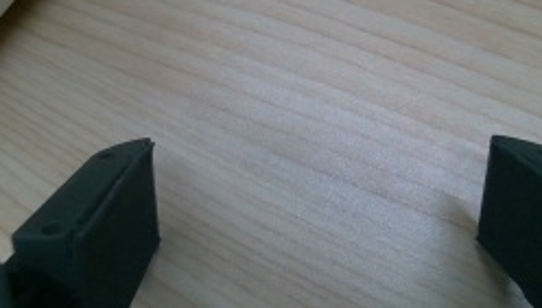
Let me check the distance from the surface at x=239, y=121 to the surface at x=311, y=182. Around 1 in.
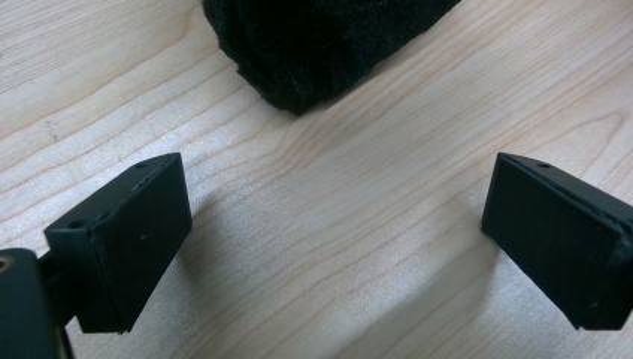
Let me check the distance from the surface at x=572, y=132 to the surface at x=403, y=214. Around 3 in.
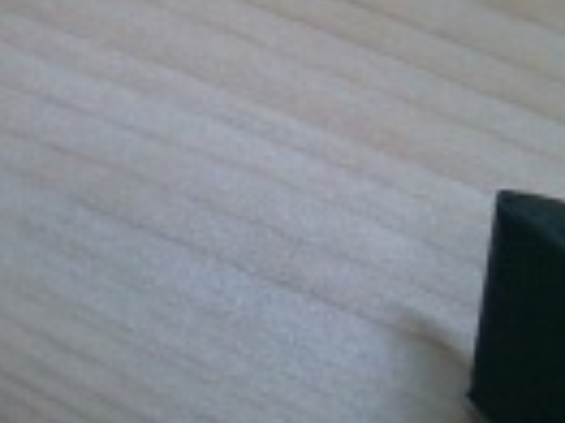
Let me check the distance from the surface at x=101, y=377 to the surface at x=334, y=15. Around 3 in.
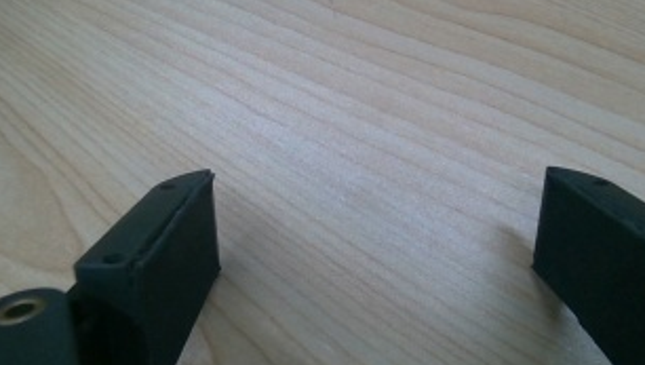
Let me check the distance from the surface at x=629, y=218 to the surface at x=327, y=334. Around 3 in.
